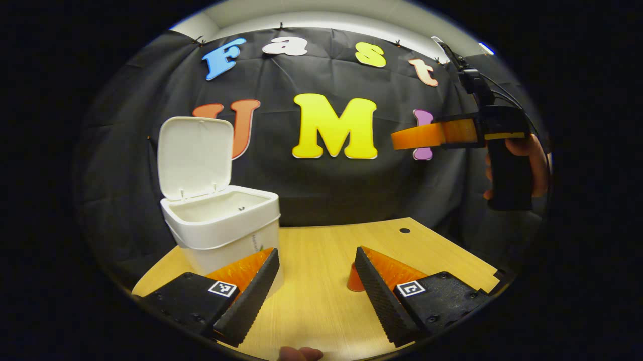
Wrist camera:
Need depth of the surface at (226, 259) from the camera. About 20 cm.
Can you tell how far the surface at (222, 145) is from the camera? Somewhere near 34 cm.
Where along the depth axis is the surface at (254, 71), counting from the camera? Approximately 49 cm.
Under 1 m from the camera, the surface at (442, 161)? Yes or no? Yes
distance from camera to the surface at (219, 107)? 50 cm.
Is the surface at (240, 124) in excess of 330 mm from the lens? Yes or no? Yes
